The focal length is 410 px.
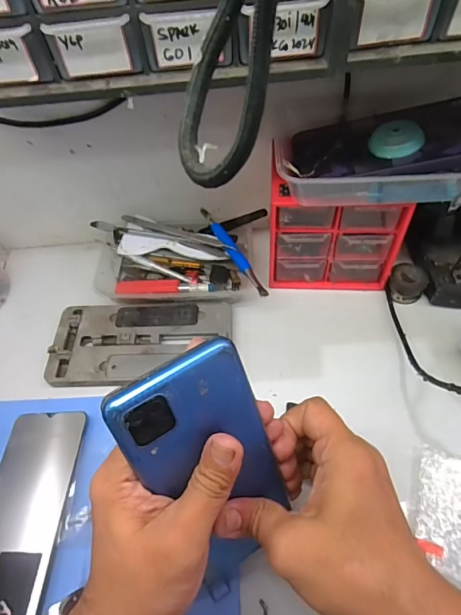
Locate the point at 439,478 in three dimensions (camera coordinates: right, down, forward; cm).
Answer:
(15.9, 13.1, 31.4)

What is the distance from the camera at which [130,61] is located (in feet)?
0.815

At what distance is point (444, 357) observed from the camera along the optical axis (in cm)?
39.8

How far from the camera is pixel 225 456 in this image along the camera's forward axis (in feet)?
0.709

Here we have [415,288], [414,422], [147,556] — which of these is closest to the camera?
[147,556]

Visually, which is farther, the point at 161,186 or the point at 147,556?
the point at 161,186

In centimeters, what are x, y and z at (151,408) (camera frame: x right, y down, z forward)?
(-3.9, 5.0, 20.3)

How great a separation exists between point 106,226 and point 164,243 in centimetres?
6.8

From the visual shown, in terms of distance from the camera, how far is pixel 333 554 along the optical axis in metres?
0.210

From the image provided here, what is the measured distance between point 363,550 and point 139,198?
1.289ft

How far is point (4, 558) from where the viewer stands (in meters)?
0.298

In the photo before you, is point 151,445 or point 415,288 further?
point 415,288

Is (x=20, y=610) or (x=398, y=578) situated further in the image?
(x=20, y=610)

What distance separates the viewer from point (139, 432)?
0.203 m

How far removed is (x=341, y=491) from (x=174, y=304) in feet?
0.871

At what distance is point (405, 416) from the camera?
1.202ft

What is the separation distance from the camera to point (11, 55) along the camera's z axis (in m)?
0.243

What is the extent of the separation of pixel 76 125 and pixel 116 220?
4.31 inches

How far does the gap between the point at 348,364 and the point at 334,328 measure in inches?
1.64

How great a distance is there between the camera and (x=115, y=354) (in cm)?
40.4

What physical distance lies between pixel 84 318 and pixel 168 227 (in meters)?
0.138

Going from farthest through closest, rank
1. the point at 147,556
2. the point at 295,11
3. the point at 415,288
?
the point at 415,288 → the point at 295,11 → the point at 147,556

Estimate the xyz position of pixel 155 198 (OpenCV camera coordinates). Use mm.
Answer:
(-85, -123, 464)
